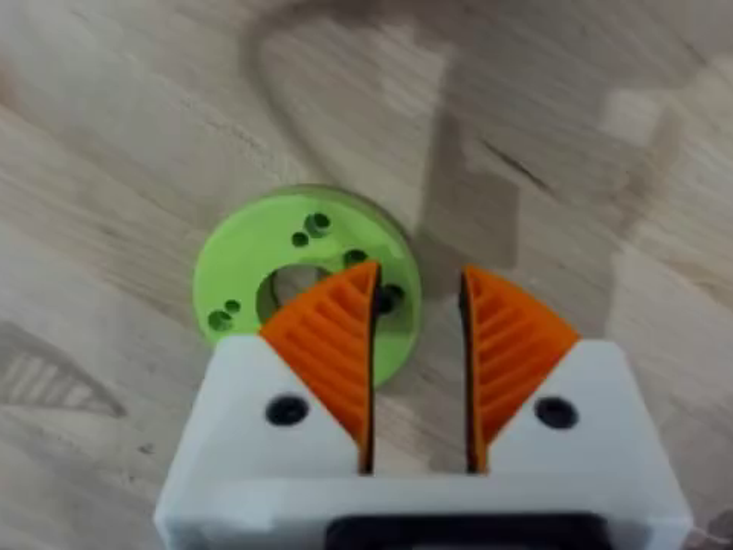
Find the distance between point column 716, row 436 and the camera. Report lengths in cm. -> 23.8
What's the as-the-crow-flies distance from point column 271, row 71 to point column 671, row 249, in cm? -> 16.8
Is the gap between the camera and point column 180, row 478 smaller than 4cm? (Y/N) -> N
